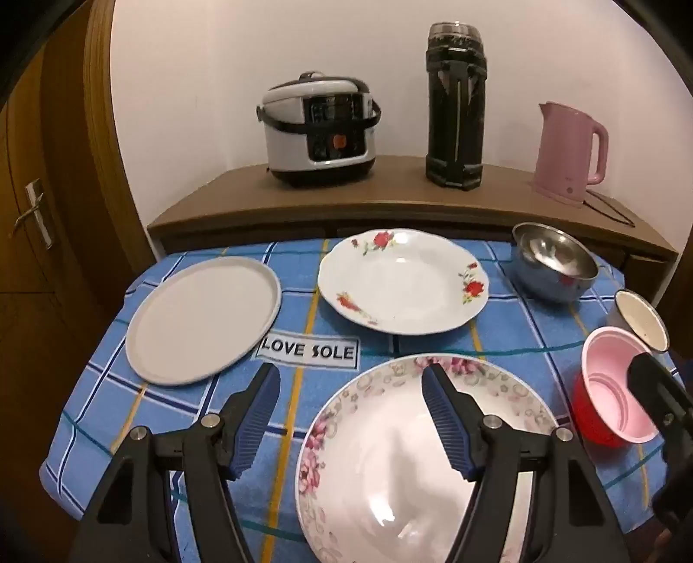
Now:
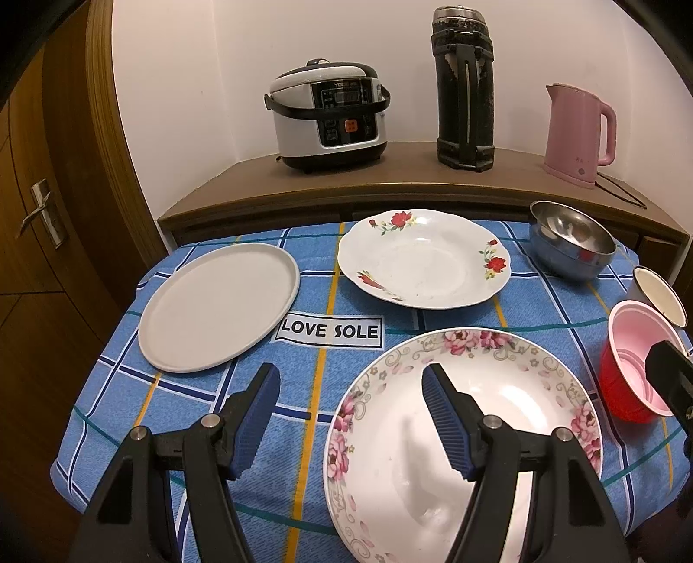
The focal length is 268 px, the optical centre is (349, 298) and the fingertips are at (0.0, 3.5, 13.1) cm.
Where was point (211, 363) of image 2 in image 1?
[195, 377]
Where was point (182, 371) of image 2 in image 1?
[167, 384]
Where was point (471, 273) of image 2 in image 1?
[449, 296]
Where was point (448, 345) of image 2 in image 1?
[419, 370]
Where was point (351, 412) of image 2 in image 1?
[323, 431]
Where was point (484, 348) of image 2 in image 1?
[454, 373]
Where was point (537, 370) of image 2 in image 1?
[507, 396]
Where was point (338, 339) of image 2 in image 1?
[315, 359]
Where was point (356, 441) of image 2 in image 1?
[327, 459]
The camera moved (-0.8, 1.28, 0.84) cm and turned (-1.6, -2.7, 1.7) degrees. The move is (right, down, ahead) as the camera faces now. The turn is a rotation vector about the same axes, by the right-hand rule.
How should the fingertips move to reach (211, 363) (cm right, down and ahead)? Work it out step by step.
In image 1: (195, 377)
Lens distortion: too large to triangulate
Depth ~ 19.6 cm
Right of the camera ~ -11.4 cm
Down from the camera ~ 5.4 cm
From the fingertips = (right, down, depth) - fingertips = (-11.4, 5.4, 19.6) - (0.0, 3.5, 13.1) = (-11.4, 1.9, 6.5) cm
Between the fingers? no
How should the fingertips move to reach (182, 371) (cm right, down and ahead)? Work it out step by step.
In image 1: (167, 384)
Lens distortion: too large to triangulate
Depth ~ 19.1 cm
Right of the camera ~ -14.2 cm
Down from the camera ~ 6.3 cm
From the fingertips = (right, down, depth) - fingertips = (-14.2, 6.3, 19.1) - (0.0, 3.5, 13.1) = (-14.2, 2.8, 6.0) cm
Between the fingers? no
